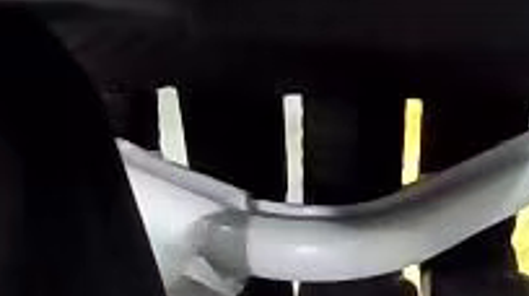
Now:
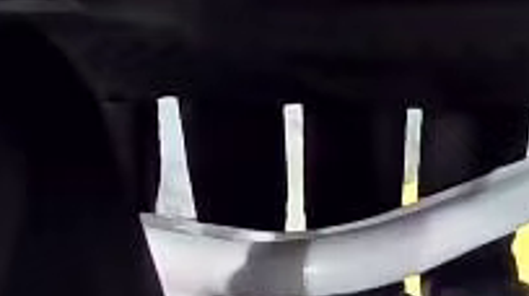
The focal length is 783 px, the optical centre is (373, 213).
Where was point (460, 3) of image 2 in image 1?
on the gripper
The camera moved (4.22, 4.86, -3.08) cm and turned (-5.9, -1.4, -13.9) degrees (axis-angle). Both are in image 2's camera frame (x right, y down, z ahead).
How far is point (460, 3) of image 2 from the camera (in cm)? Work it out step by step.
In image 1: it moves with the camera, so can't triangulate
Estimated depth ≈ 5.8 cm
